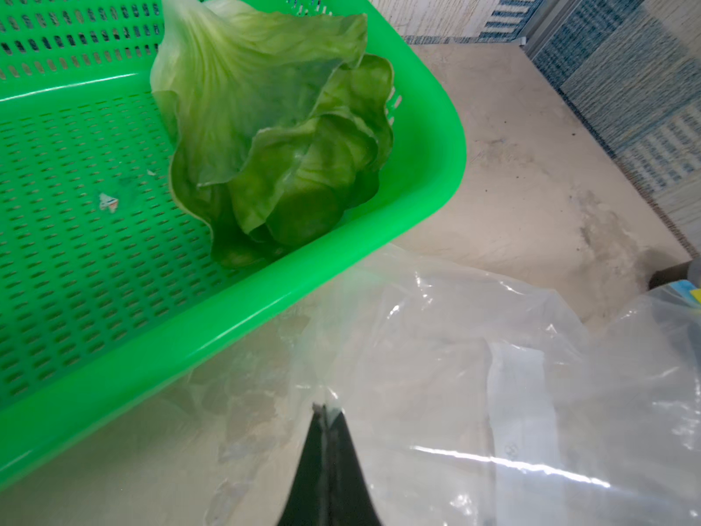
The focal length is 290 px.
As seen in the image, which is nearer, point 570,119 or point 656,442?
point 656,442

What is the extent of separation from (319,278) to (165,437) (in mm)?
126

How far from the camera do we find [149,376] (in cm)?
8.0

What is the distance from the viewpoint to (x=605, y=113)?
43.5cm

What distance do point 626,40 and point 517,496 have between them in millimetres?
517

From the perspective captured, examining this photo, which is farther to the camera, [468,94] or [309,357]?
[468,94]

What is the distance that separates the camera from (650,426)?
256mm

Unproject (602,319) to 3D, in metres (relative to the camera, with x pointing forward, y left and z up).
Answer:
(0.287, -0.229, -0.048)

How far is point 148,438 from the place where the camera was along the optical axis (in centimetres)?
15.0

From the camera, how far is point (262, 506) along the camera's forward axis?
0.156 m

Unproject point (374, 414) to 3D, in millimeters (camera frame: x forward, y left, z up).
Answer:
(191, -14, -90)

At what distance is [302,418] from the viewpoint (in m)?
0.177

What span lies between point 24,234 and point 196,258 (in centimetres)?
9.6

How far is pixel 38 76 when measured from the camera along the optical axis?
0.184 metres

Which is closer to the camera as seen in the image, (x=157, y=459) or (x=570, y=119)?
(x=157, y=459)

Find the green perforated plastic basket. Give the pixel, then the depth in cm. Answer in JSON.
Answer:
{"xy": [242, 318], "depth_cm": 9.4}

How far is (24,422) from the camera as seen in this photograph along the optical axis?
70 millimetres

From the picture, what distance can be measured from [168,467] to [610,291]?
385mm
